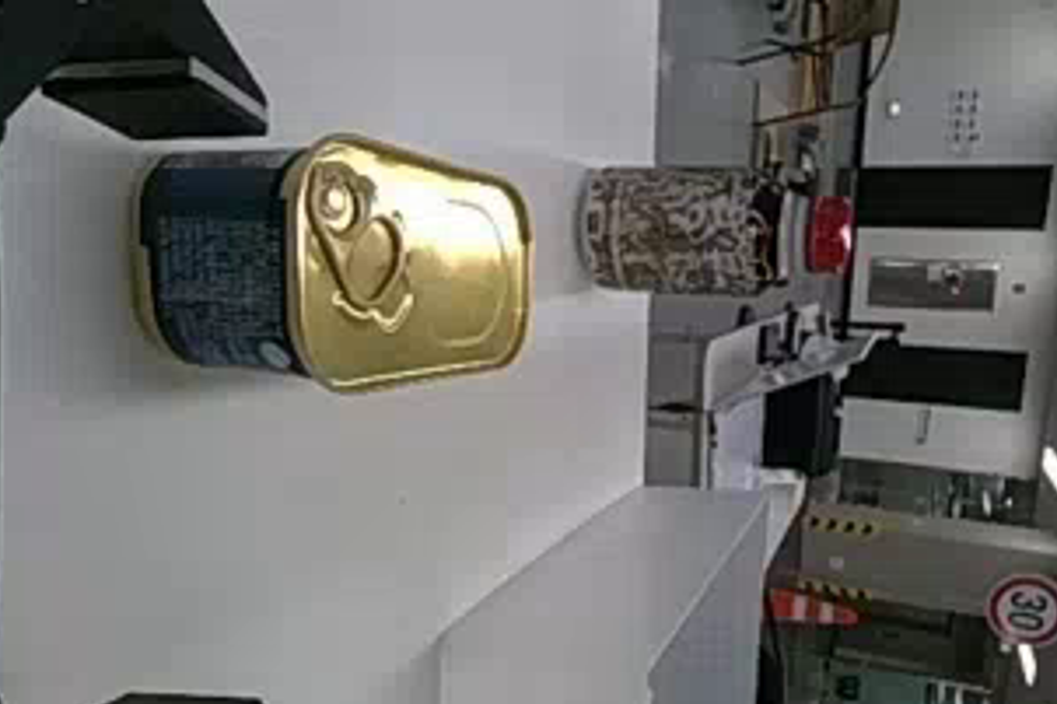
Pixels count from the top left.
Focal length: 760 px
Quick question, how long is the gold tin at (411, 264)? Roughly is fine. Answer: 108 mm
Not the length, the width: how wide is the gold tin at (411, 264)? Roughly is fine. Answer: 55 mm
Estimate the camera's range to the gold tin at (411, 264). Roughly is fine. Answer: 191 mm
